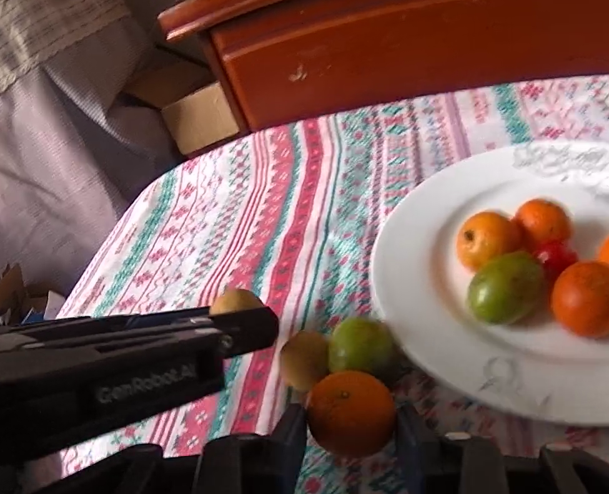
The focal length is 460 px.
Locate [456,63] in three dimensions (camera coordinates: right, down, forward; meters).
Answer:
(0.121, -0.156, 0.351)

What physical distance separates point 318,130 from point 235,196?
0.297 feet

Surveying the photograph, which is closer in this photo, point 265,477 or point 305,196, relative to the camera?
point 265,477

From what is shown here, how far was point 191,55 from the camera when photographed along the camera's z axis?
0.797 metres

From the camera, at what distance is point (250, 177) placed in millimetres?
401

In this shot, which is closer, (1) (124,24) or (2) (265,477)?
(2) (265,477)

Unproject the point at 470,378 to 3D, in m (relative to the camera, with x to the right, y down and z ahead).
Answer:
(0.062, 0.049, 0.161)

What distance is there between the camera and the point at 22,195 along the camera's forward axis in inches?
21.00

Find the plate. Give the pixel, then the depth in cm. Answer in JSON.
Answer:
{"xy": [417, 261], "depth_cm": 22.9}

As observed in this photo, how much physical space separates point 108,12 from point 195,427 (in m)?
0.588

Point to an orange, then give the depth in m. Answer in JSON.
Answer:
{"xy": [351, 412], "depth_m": 0.127}

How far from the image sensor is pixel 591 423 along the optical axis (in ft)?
0.414

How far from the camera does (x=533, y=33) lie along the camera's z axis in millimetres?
319

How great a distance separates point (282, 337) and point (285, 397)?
3.7 centimetres

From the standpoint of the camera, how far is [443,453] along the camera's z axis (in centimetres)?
9.2

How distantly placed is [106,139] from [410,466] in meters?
0.552

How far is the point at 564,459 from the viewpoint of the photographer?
2.81 inches

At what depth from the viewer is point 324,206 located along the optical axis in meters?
0.323

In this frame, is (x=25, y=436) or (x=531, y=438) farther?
(x=531, y=438)
